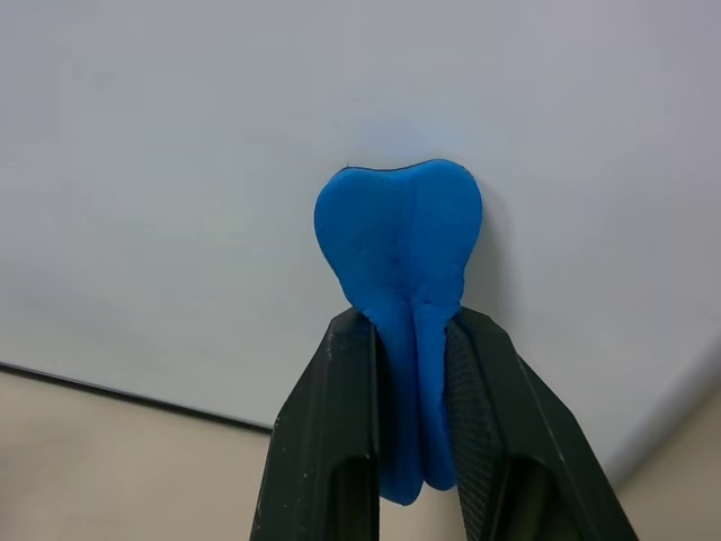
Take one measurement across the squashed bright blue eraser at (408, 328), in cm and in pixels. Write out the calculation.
Actual size ≈ 6.3 cm
Endpoints: (394, 170), (422, 483)
Apparent size = √((422 - 394)² + (483 - 170)²) = 314 px
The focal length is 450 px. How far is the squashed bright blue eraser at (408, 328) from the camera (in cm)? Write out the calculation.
Distance from the camera = focal length × actual size / apparent size = 450 × 6.3 / 314 = 9.0 cm
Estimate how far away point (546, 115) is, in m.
0.086
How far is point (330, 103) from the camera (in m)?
0.092
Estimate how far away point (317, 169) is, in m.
0.100
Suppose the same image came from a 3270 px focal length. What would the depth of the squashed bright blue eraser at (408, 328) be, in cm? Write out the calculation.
Distance from the camera = focal length × actual size / apparent size = 3270 × 6.3 / 314 = 65.6 cm
